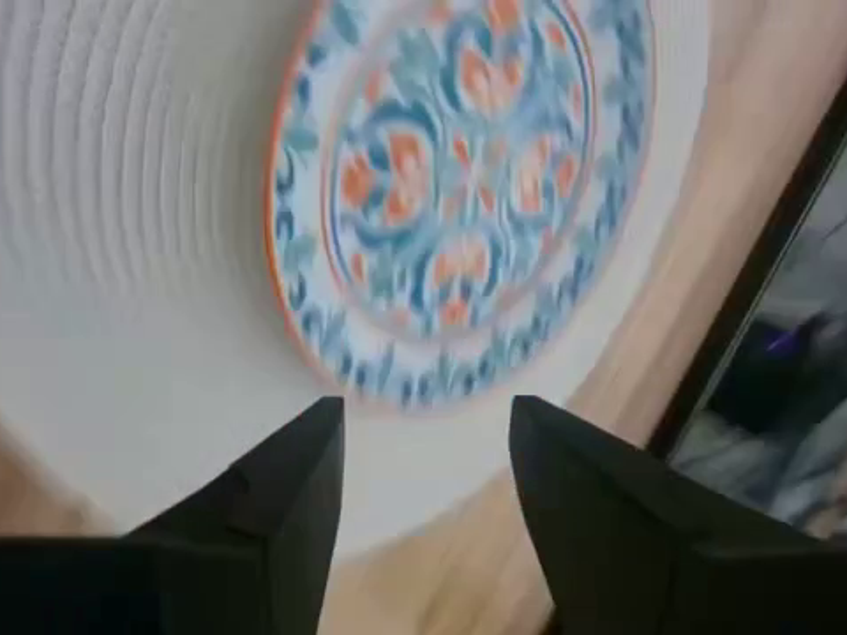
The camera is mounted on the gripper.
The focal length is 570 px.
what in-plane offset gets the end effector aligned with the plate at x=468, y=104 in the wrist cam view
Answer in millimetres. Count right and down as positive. (26, -57)
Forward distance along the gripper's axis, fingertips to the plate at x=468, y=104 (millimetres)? 133
